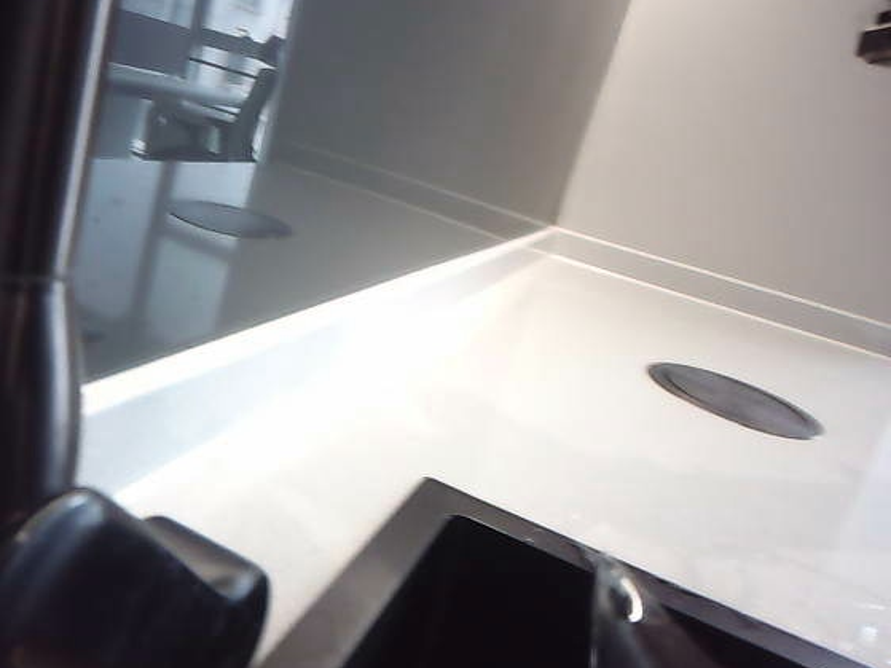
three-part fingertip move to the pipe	Left by 7 centimetres / up by 2 centimetres / forward by 8 centimetres.
